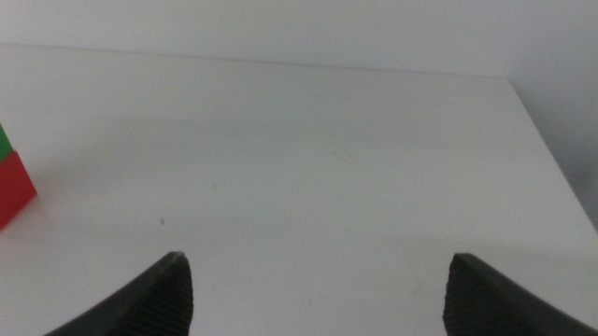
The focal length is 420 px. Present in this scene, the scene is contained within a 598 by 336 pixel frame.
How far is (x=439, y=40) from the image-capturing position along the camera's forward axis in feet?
1.903

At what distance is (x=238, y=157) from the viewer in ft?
1.439

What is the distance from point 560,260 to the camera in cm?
33.6

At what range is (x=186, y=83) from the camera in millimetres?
572

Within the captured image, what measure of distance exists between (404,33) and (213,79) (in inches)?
10.61

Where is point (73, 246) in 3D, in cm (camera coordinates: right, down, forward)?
(-17.4, 6.1, 33.7)

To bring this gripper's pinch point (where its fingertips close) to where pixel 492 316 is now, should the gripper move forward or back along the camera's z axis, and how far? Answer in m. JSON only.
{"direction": "back", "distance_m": 0.025}

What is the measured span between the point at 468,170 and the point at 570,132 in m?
0.319

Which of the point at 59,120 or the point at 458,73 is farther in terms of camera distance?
the point at 458,73

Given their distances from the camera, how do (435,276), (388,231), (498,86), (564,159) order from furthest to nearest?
(564,159) → (498,86) → (388,231) → (435,276)

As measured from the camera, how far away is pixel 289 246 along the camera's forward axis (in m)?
0.343

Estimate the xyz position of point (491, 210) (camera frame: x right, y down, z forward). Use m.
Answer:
(0.179, 0.036, 0.383)

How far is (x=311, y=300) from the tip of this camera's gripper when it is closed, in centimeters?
19.4

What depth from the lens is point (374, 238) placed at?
1.156 ft

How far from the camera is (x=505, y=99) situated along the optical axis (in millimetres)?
554

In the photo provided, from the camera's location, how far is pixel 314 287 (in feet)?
1.020

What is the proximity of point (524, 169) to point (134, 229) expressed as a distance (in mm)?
381

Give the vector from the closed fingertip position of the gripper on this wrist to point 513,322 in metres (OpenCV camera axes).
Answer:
(0.037, -0.001, -0.033)

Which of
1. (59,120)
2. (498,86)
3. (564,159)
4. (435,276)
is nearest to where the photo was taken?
(435,276)

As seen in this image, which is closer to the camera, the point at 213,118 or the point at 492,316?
the point at 492,316

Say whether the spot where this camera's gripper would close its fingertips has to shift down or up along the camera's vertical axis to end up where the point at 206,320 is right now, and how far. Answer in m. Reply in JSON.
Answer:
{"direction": "down", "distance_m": 0.070}

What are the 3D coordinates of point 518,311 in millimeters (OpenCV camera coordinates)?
(45, 28, 85)

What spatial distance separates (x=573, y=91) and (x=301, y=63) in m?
0.386

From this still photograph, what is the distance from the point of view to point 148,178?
0.409m

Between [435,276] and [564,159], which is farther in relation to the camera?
[564,159]

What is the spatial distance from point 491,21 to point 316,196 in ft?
1.193

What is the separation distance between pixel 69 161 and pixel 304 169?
237 millimetres
